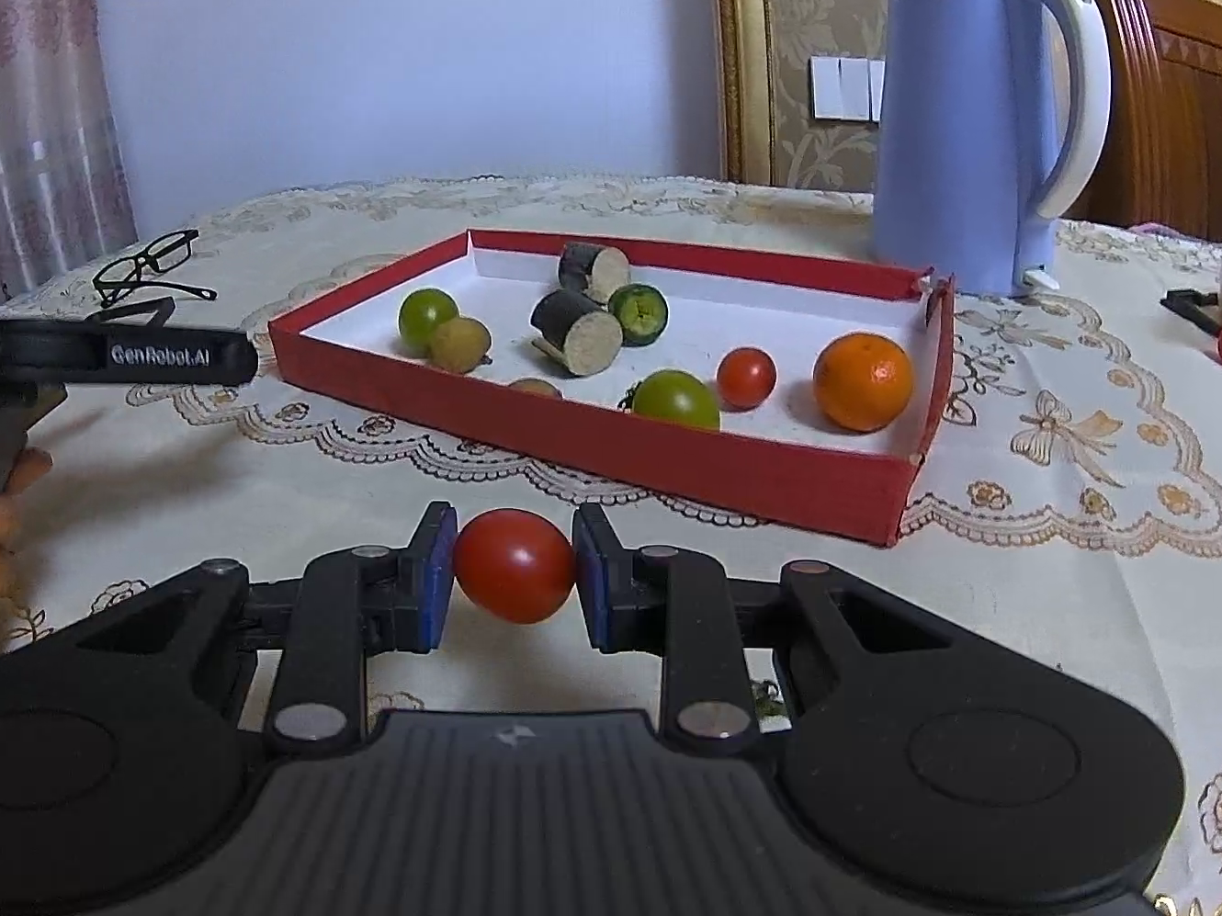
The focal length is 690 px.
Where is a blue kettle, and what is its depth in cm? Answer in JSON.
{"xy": [978, 175], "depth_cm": 35.8}
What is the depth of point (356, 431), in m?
0.31
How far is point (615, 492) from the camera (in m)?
0.25
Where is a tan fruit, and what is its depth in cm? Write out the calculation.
Pixel: (462, 342)
Edge pixels: (432, 335), (487, 354)
Size in the image = sqrt((487 - 432)^2 + (354 - 335)^2) = 58 px
Real size ≈ 2.9 cm
Depth = focal length * real size / size in the image = 690 * 2.9 / 58 = 34.5 cm
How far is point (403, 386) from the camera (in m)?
0.30
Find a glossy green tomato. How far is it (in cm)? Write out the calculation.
Pixel: (426, 309)
Edge pixels: (402, 340), (444, 292)
Size in the image = sqrt((444 - 402)^2 + (340 - 292)^2) = 64 px
Real size ≈ 3.4 cm
Depth = focal length * real size / size in the image = 690 * 3.4 / 64 = 36.7 cm
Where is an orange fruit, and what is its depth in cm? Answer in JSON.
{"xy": [865, 375], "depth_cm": 25.0}
